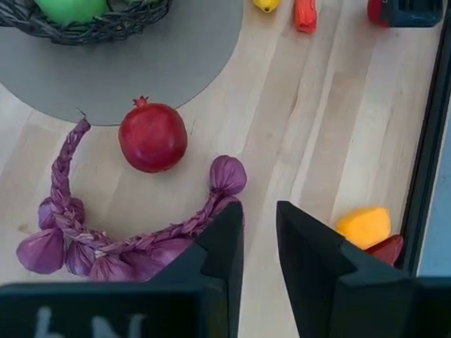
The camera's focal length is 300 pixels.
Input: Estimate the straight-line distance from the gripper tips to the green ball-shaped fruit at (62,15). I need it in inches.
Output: Approximately 15.0 inches
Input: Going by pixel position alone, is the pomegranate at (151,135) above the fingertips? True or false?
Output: True
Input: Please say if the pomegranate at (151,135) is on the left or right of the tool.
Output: Left
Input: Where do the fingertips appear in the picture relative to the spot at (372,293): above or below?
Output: Above
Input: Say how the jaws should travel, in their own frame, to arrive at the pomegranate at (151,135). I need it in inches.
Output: Left 3.9 inches / down 1.1 inches / forward 8.9 inches
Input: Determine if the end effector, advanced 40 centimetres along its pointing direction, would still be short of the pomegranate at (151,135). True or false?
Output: False
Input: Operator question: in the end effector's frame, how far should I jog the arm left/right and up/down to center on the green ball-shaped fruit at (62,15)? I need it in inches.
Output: Left 8.4 inches / up 4.0 inches
